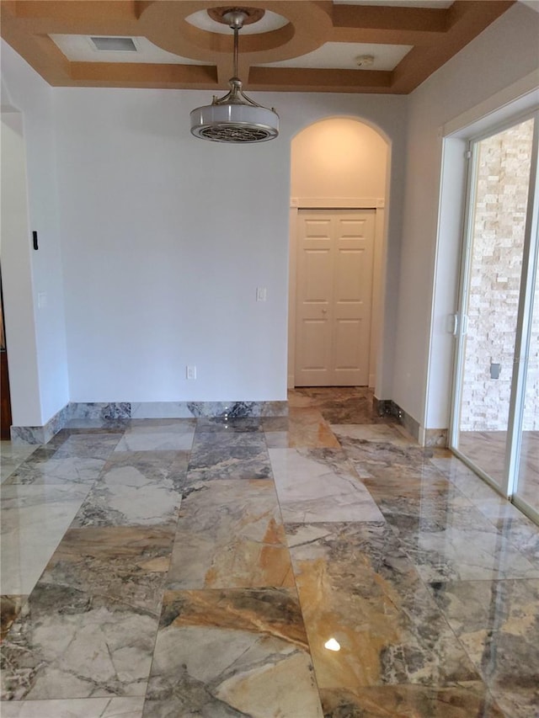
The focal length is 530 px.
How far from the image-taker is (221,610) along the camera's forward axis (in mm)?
2217

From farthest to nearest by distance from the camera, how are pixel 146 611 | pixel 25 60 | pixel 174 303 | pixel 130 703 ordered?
1. pixel 174 303
2. pixel 25 60
3. pixel 146 611
4. pixel 130 703

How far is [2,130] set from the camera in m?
3.70

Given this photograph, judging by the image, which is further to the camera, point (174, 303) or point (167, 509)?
point (174, 303)

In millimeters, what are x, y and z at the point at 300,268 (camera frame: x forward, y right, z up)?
(5934, 344, 1007)

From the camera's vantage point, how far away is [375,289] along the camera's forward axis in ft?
19.8

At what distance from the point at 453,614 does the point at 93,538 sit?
5.87 feet

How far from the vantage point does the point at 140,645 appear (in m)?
2.02

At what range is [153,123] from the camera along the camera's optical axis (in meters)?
4.48

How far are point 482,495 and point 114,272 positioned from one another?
3.40 meters

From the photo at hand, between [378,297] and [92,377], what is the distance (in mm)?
3186

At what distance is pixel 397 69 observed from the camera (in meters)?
4.17

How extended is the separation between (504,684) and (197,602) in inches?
47.4

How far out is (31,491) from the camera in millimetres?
3344

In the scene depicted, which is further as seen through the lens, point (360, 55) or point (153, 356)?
point (153, 356)

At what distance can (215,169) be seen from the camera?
15.0 feet

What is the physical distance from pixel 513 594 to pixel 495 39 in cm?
296

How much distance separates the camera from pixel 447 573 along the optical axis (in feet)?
8.12

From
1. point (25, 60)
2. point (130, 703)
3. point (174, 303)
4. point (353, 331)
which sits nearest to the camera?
point (130, 703)

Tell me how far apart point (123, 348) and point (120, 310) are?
1.14ft

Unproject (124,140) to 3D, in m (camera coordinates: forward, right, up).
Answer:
(4.49, -1.23, 1.85)

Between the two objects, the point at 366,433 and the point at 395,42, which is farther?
the point at 366,433

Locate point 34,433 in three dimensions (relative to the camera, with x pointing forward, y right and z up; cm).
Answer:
(415, -183, -59)
